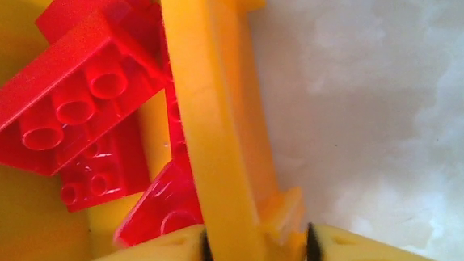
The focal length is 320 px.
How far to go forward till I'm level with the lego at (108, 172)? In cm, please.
4 cm from the fingertips.
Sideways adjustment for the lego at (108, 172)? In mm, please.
Estimate: 62 mm to the left.
